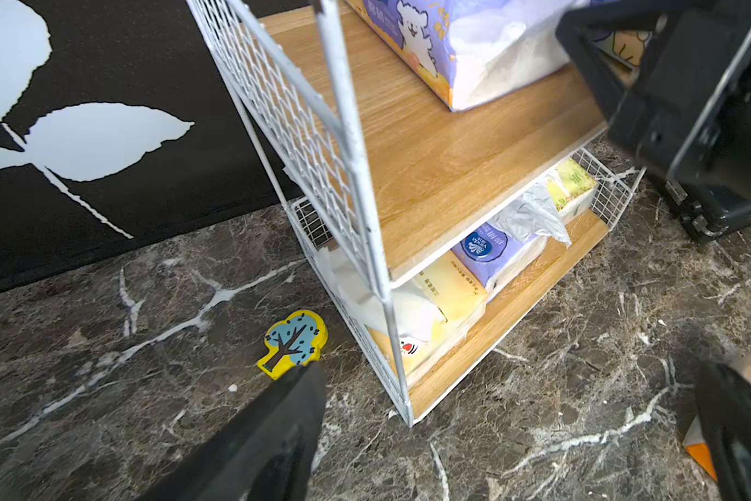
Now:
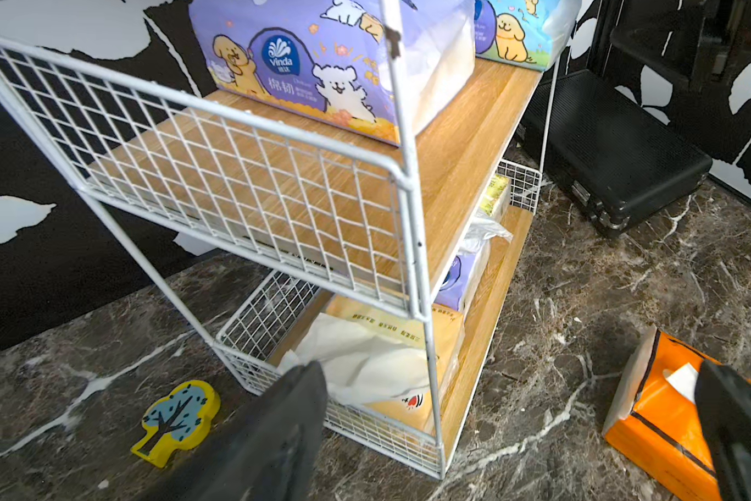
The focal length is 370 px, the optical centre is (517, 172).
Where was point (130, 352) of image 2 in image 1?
[248, 270]
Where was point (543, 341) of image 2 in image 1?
[627, 337]
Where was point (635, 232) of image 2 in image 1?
[725, 241]
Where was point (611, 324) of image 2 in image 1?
[695, 334]
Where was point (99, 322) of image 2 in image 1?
[221, 236]
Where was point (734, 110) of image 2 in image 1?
out of view
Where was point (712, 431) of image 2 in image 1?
on the gripper
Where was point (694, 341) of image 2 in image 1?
out of view
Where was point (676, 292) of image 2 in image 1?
out of view
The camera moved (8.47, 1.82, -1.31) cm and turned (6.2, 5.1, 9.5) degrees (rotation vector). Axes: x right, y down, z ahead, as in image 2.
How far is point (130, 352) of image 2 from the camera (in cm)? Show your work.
Same point in image 1: (248, 270)
Lens distortion: small, but non-square pixels can throw off triangulation
Estimated depth ≈ 35.0 cm
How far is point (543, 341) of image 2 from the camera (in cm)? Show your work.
Same point in image 1: (627, 337)
Lens distortion: small, but non-square pixels can throw off triangulation
Estimated depth ≈ 40.3 cm
